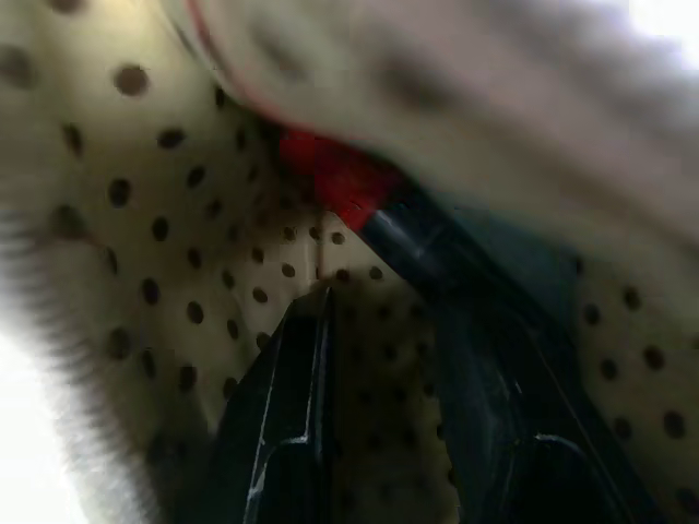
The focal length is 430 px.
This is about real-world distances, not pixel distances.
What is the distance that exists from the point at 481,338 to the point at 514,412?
0.014 meters

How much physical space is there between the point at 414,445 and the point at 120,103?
0.089 m

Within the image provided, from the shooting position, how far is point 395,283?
0.108 meters

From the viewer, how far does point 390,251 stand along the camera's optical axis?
0.310 feet

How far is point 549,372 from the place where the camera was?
0.065 m

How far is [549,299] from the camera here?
0.092m

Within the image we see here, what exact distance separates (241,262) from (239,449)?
0.141 ft

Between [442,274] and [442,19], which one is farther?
[442,274]

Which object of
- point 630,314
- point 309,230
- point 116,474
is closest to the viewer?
point 116,474

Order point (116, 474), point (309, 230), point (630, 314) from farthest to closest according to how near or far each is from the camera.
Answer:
point (309, 230) > point (630, 314) > point (116, 474)

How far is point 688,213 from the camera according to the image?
0.062 metres

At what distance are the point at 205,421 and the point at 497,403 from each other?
46mm

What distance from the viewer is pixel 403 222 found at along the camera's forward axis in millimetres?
92

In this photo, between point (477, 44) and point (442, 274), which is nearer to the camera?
point (477, 44)

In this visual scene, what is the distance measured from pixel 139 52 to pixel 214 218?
2.9 centimetres

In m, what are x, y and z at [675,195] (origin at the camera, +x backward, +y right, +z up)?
(-0.062, 0.048, 0.010)

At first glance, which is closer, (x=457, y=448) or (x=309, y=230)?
(x=457, y=448)

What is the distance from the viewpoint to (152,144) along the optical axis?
0.063 m

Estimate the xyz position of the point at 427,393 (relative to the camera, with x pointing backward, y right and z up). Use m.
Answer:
(-0.104, 0.020, -0.032)

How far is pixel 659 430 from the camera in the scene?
0.071 m

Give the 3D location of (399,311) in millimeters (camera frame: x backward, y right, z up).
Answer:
(-108, 14, -12)

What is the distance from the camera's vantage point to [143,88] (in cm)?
6.0

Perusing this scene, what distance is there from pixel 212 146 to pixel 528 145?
0.051m
